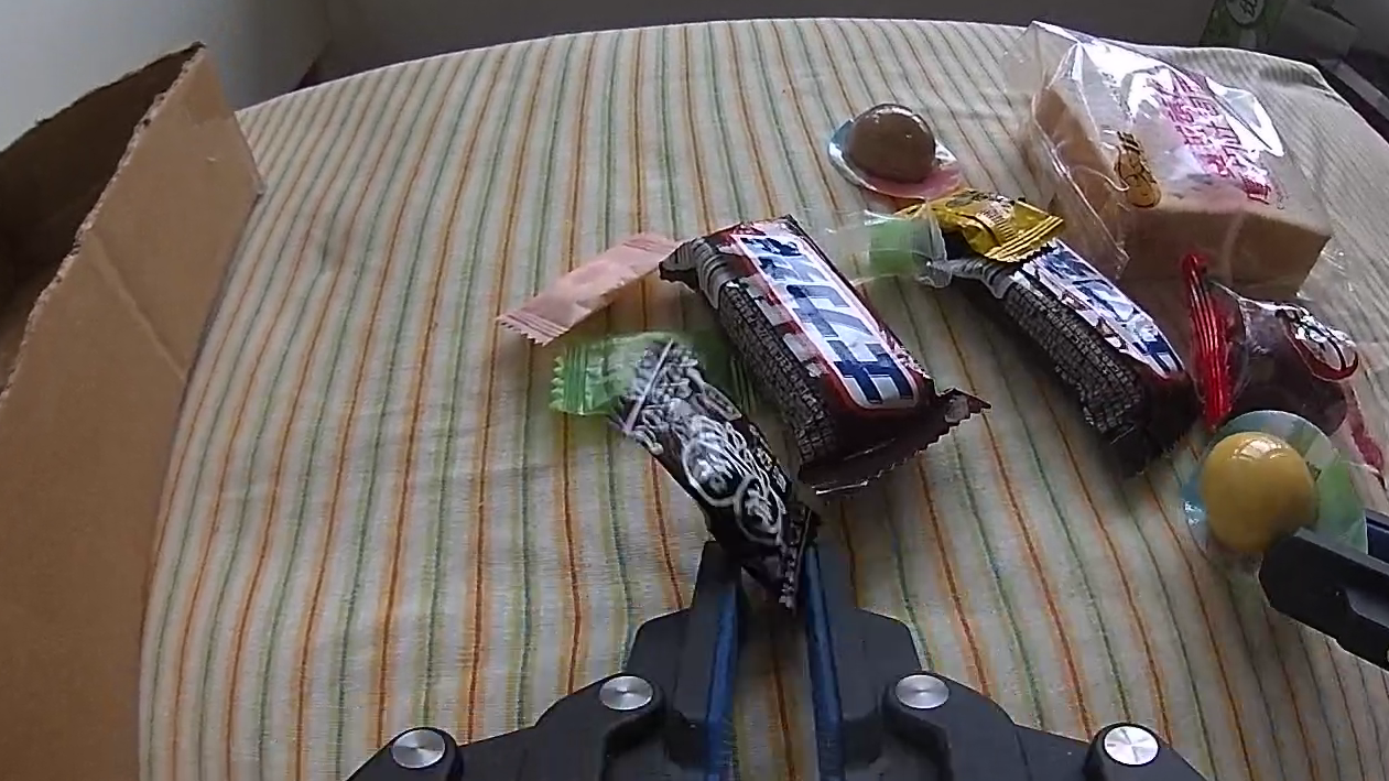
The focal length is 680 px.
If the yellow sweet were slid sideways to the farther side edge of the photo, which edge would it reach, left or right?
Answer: Left
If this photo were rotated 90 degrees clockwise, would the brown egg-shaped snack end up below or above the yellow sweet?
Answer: Above
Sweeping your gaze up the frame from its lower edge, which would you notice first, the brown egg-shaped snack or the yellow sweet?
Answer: The yellow sweet
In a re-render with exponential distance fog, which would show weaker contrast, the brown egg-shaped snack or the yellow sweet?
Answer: The brown egg-shaped snack
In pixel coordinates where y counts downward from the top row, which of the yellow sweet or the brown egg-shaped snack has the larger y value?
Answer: The yellow sweet
